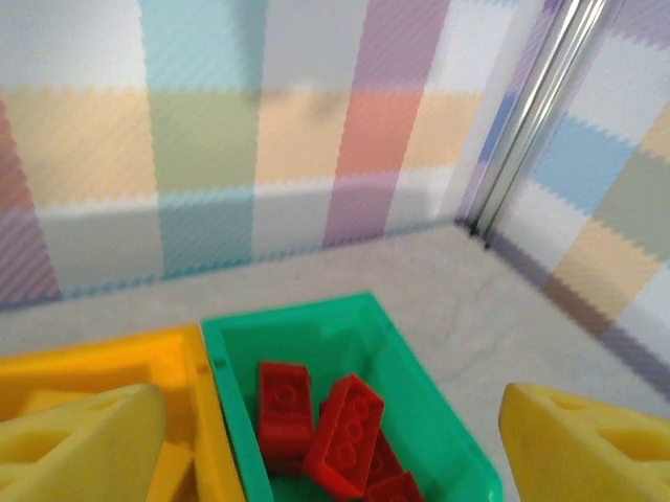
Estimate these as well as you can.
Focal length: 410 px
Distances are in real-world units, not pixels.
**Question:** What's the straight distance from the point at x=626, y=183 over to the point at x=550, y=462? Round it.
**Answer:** 19in

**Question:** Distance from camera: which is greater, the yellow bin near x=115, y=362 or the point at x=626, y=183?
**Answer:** the point at x=626, y=183

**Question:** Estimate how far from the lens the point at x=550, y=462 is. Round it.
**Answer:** 3in

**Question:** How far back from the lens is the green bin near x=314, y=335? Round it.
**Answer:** 11in

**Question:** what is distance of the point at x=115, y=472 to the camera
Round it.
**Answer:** 3in

